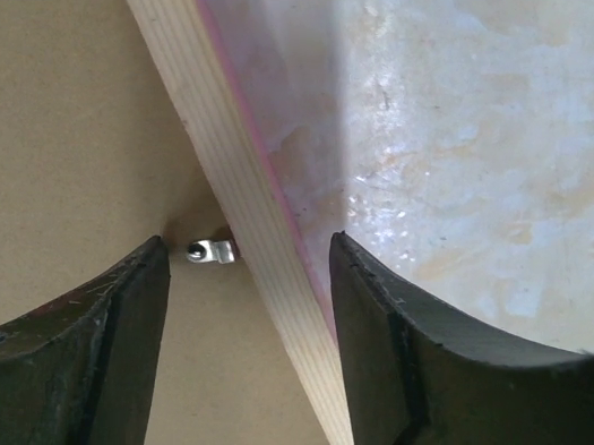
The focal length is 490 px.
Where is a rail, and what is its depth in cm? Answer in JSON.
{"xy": [179, 50], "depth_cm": 13.6}
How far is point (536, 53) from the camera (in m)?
0.139
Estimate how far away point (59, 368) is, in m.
0.066
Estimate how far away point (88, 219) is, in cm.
15.8
